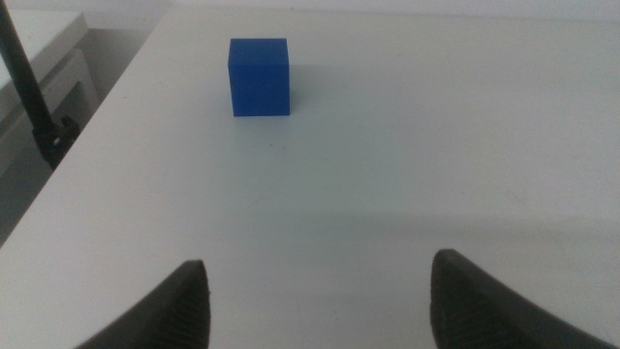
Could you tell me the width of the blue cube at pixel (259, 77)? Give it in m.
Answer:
It's about 0.050 m across.
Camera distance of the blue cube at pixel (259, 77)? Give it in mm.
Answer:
Maybe 369 mm.
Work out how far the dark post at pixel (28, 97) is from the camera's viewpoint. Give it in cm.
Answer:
Maybe 43.3 cm.
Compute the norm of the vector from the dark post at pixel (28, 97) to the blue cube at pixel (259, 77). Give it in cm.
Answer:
Roughly 24.3 cm in a straight line.
